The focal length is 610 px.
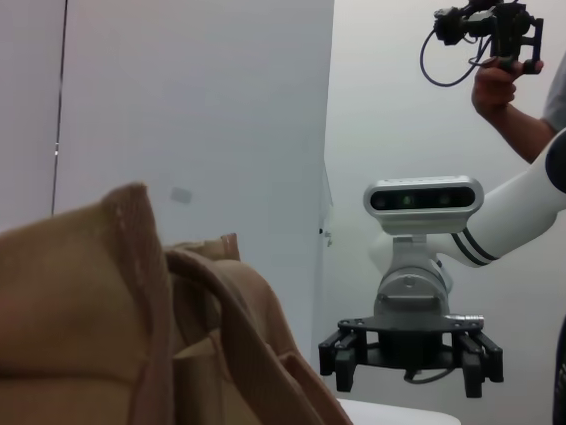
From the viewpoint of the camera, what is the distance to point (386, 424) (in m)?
0.765

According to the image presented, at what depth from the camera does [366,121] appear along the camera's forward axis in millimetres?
2099

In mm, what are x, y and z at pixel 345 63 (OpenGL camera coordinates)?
(215, 516, -2129)

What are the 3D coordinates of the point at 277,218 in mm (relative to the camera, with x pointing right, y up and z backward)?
(-8, -9, -891)

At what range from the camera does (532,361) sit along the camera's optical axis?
2097mm

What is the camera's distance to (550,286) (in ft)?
6.834

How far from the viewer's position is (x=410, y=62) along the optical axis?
206.0cm

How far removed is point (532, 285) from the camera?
2.092 meters

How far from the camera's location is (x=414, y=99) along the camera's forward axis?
2.059 m

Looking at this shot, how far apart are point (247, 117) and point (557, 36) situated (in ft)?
4.983

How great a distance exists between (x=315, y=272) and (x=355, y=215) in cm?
122.8

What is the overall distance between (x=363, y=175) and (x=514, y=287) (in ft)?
2.080

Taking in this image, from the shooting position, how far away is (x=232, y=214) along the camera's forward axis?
35.56 inches

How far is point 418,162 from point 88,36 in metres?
1.340

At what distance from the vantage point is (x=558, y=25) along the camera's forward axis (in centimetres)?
201.4

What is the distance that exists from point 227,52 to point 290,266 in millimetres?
331

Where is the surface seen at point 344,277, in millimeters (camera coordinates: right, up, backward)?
(209, -221, -2075)

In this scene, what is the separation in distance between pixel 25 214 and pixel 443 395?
1.588 m
